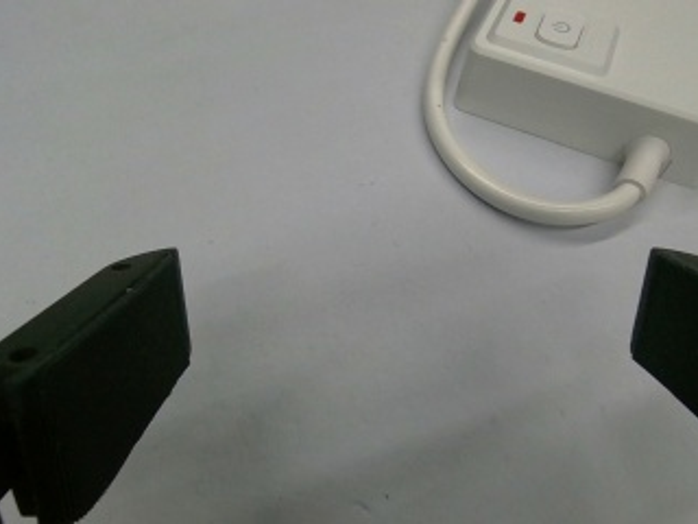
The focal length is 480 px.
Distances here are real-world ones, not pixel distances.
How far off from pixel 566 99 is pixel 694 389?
0.101m

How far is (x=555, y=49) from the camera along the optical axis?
0.144 metres

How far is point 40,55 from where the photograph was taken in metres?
0.182

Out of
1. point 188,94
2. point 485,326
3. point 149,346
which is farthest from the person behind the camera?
point 188,94

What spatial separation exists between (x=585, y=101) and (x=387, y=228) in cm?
7.4

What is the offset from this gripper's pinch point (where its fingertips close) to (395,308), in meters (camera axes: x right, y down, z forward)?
(-0.004, 0.005, 0.016)

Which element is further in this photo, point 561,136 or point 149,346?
point 561,136

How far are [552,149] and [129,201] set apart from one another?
138 millimetres

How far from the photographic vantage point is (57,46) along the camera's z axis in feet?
0.606

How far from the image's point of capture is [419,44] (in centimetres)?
18.5

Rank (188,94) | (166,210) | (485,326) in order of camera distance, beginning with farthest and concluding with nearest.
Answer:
(188,94), (166,210), (485,326)

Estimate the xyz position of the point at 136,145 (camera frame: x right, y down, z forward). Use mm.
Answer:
(-69, -38, 160)

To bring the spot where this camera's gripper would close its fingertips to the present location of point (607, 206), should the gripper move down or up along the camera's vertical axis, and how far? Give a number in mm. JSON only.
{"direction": "up", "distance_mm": 24}

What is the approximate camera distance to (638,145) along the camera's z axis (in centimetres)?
14.2

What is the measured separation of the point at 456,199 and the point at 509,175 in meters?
0.021

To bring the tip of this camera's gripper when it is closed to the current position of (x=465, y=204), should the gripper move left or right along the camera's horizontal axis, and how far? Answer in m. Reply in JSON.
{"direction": "right", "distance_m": 0.020}

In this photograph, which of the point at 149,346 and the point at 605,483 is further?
the point at 605,483

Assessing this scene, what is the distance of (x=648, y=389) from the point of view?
116mm

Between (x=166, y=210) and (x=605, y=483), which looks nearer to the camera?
(x=605, y=483)

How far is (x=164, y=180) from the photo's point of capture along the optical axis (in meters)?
0.152

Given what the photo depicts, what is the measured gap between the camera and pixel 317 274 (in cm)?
13.5

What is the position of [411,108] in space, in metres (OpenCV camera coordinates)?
(0.022, -0.055, 0.168)

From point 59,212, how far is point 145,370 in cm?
9.3

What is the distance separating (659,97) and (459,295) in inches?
3.41

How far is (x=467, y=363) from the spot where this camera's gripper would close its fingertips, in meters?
0.025

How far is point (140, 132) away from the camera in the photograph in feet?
0.532

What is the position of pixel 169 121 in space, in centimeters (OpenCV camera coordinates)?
(-6.1, -4.8, 16.5)
